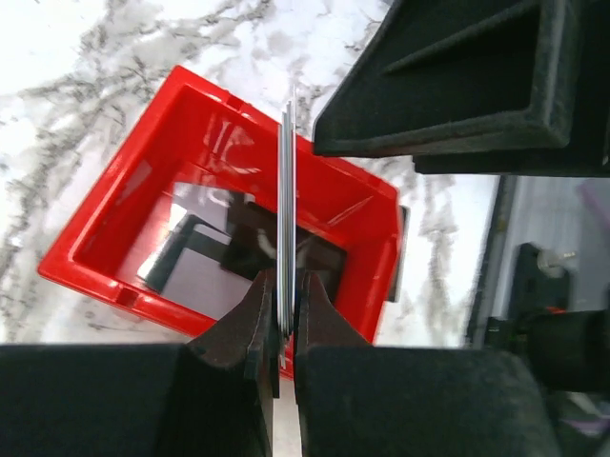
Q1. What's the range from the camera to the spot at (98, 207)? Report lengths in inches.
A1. roughly 6.2 in

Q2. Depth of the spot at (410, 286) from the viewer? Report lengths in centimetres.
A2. roughly 30.4 cm

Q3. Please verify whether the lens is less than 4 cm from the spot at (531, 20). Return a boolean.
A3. false

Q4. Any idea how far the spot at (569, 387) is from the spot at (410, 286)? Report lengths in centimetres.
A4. roughly 14.5 cm

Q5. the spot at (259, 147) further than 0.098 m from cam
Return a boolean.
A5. true

